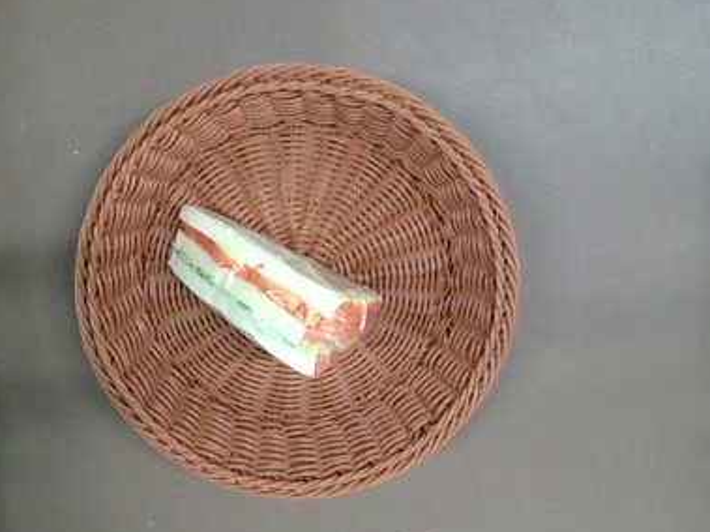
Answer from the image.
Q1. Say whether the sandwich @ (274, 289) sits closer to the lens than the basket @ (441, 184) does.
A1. Yes

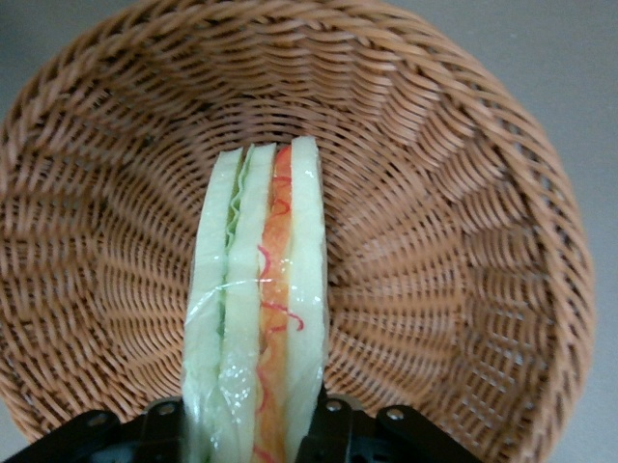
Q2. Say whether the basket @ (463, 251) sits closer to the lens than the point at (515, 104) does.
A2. No

